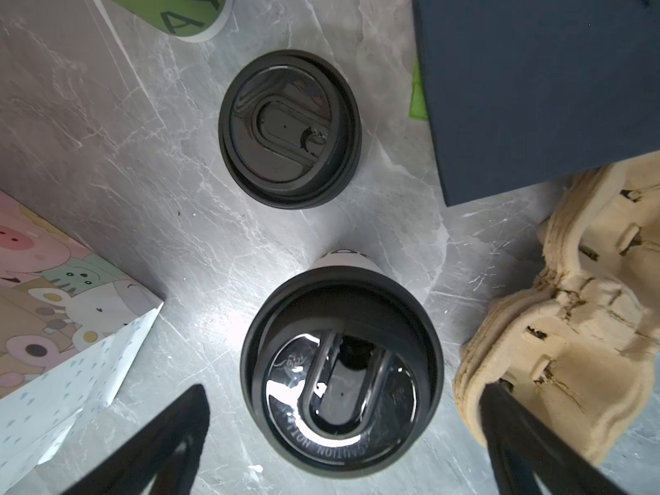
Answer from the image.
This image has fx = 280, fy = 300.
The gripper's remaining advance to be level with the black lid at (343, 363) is 1.3 centimeters.
